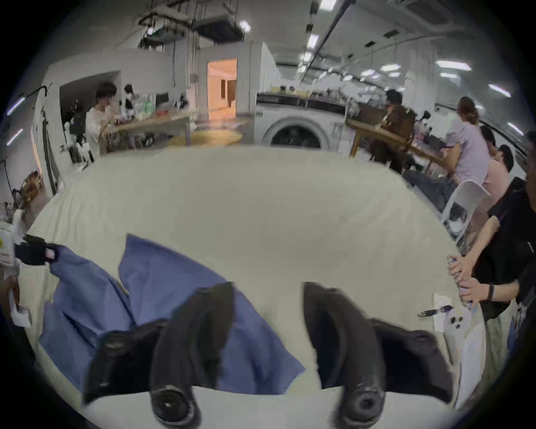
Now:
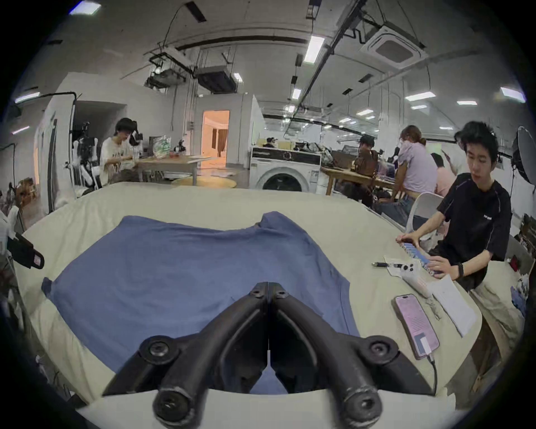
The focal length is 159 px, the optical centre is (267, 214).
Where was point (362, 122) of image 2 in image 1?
[386, 78]
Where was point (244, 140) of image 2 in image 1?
[255, 89]
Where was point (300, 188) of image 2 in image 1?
[318, 144]
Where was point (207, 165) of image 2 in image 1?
[216, 117]
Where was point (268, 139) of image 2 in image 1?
[281, 87]
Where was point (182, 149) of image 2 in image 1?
[185, 103]
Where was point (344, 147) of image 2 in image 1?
[370, 100]
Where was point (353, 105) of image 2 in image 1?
[376, 59]
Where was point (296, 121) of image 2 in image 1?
[313, 70]
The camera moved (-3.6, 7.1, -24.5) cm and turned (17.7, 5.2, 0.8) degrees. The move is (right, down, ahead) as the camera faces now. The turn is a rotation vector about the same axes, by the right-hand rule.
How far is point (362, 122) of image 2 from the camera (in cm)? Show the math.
Same point in image 1: (386, 78)
Lens distortion: too large to triangulate
Depth ≈ 614.3 cm
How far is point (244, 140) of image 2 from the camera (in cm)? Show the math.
Same point in image 1: (255, 89)
Lens distortion: too large to triangulate
Depth ≈ 565.1 cm
